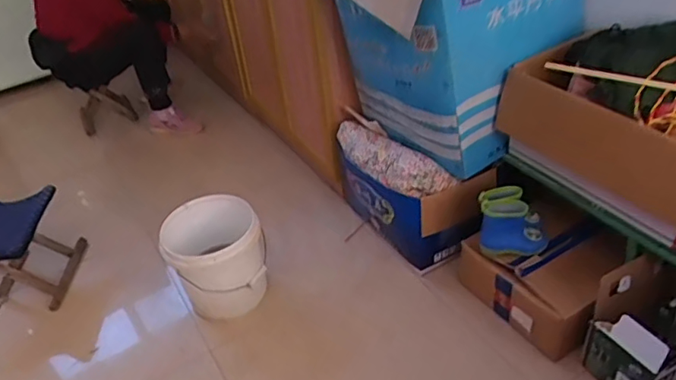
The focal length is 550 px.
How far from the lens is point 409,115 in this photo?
53.37 inches

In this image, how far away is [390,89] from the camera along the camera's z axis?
137.9 centimetres

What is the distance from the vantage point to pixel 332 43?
1493 mm

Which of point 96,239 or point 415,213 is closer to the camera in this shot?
point 415,213

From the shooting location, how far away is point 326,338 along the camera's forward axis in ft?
4.430

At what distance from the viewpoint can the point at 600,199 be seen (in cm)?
115.7

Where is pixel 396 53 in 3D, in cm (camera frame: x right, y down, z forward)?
(13.5, -31.4, 125.6)

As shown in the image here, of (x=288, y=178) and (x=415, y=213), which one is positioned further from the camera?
(x=288, y=178)

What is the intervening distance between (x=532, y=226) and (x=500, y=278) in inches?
6.15

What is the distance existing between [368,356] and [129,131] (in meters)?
1.445

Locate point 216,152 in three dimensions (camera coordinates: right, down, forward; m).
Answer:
(-0.479, -0.148, 2.146)

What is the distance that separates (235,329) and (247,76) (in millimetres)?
1010

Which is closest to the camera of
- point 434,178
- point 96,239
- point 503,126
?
point 503,126

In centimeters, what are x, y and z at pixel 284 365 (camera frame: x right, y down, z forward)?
(-12.9, 42.2, 131.1)

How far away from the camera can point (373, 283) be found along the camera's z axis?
1475 mm

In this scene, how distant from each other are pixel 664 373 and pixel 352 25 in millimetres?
1000

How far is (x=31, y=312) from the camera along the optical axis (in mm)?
1543

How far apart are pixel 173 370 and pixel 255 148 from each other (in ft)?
3.253

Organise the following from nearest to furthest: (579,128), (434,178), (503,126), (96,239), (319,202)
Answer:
(579,128)
(503,126)
(434,178)
(319,202)
(96,239)

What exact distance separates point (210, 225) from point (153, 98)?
33.86 inches

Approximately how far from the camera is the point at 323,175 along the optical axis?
1.799 metres

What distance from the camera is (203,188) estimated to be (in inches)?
82.48

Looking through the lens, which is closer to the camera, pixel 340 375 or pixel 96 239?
pixel 340 375
